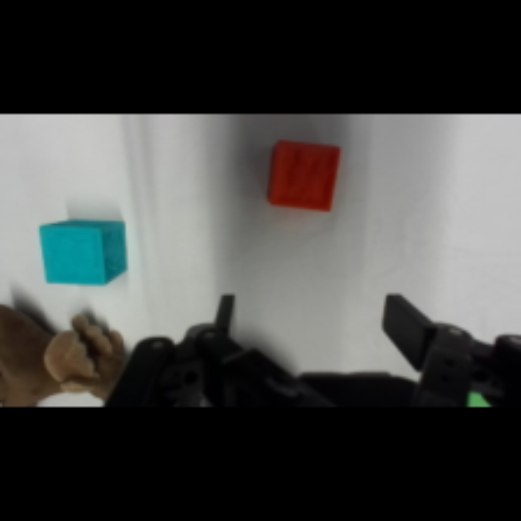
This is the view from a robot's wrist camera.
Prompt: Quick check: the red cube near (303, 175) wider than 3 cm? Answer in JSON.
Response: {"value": true}

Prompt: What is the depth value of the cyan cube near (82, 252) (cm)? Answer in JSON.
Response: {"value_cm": 26.4}

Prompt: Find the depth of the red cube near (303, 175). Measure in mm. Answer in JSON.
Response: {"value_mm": 249}

